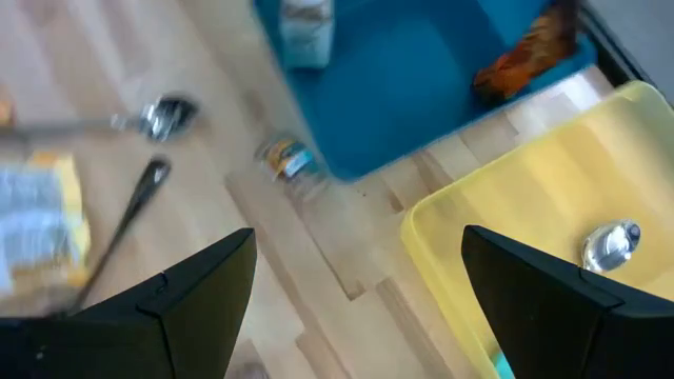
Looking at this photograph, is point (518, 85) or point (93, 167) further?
point (93, 167)

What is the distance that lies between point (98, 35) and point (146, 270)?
0.234 m

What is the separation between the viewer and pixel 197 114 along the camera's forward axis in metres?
0.325

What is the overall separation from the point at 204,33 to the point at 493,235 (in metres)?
0.343

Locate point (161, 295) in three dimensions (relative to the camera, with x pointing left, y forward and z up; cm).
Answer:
(3.3, 6.5, -2.0)

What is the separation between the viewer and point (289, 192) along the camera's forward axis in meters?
0.316

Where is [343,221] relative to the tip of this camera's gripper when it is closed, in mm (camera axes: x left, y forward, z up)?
(3, 205, -12)

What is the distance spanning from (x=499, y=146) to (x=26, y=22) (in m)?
0.478

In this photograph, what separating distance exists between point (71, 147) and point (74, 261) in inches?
4.27

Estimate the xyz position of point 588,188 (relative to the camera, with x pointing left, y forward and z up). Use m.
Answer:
(-0.254, 0.341, -0.001)

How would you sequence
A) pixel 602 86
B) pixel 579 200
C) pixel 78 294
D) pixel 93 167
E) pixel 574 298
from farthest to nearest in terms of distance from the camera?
pixel 602 86 > pixel 579 200 > pixel 93 167 > pixel 78 294 > pixel 574 298

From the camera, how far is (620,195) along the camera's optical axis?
1.121 ft

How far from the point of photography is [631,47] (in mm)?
363

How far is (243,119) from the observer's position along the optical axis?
1.072 feet

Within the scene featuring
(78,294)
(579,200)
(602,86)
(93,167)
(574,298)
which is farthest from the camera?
(602,86)

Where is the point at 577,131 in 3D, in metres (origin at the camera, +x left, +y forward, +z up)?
(-0.251, 0.351, 0.059)

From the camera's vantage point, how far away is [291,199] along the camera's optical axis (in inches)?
12.39

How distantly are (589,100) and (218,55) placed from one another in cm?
38.9

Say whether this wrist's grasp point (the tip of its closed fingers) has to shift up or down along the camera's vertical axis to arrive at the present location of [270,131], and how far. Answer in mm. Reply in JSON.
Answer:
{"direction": "up", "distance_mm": 73}

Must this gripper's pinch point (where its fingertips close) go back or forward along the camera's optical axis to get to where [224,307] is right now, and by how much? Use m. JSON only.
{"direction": "back", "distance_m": 0.025}

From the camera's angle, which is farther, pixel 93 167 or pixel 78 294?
pixel 93 167

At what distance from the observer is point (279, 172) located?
0.282 metres

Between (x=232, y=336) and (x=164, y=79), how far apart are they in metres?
0.310

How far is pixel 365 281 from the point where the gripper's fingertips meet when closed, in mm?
207

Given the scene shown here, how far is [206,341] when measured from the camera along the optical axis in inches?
2.98

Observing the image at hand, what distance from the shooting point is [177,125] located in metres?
0.298

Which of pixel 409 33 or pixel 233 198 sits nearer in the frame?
pixel 233 198
